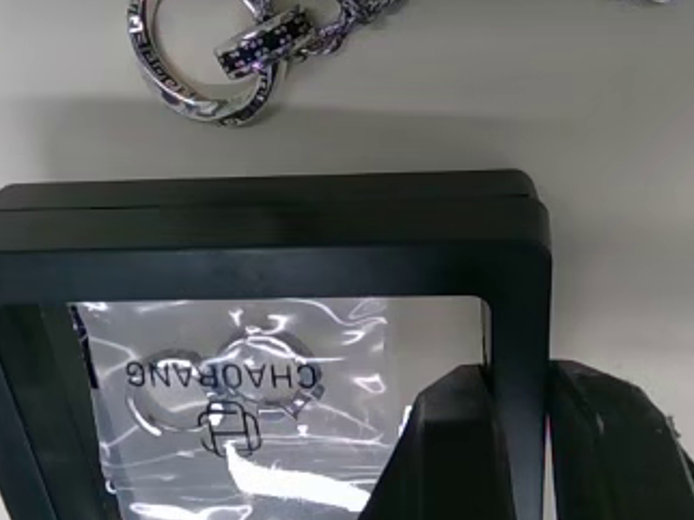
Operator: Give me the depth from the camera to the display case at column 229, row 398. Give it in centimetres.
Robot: 11.3 cm.
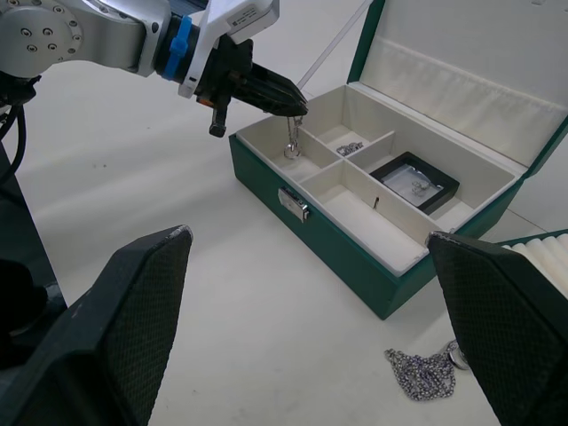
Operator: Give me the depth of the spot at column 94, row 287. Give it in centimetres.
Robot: 6.5 cm.
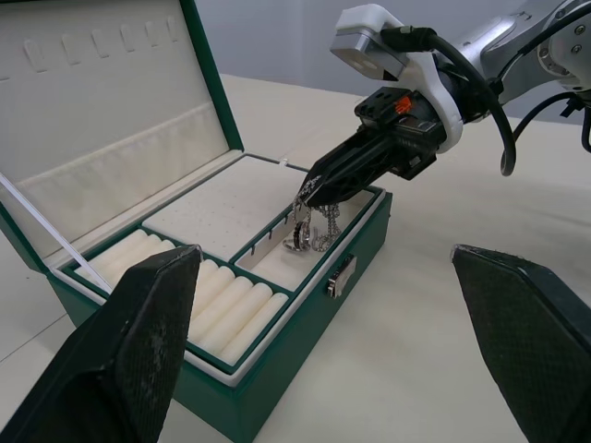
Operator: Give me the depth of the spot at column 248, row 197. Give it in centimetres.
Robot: 30.7 cm.
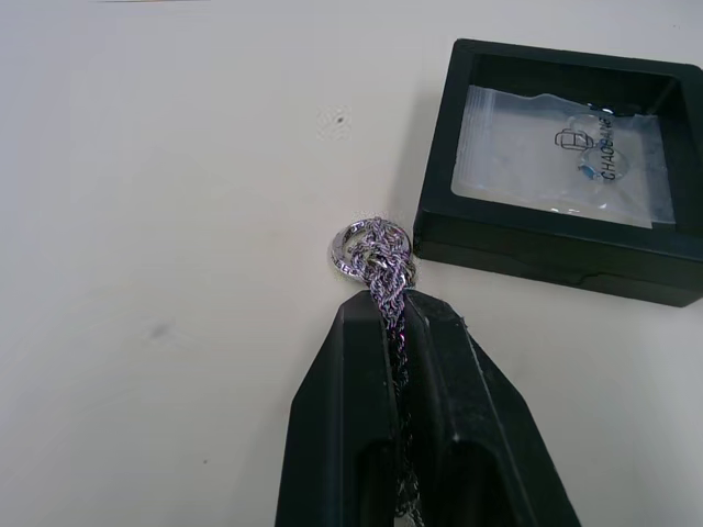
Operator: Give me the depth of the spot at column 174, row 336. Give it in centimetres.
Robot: 10.2 cm.
